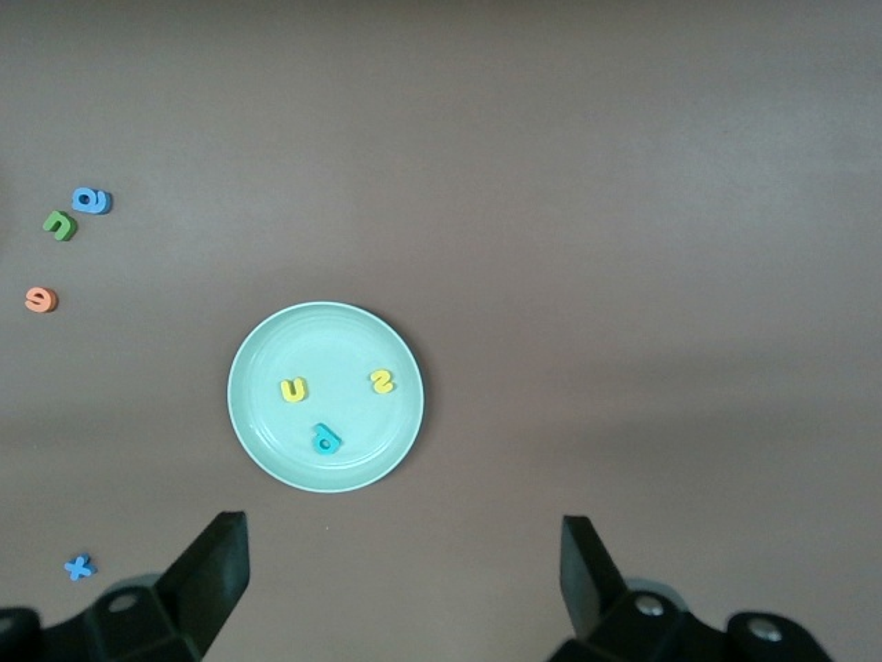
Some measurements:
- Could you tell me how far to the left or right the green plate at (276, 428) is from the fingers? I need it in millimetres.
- Looks like 163 mm left.
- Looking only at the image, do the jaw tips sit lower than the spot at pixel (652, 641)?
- No.
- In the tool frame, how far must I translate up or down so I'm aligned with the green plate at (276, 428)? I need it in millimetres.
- It's 87 mm down.
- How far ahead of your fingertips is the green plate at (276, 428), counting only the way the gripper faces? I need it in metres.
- 0.394 m ahead.
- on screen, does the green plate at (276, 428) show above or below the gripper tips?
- The green plate at (276, 428) appears above the gripper tips in the picture.
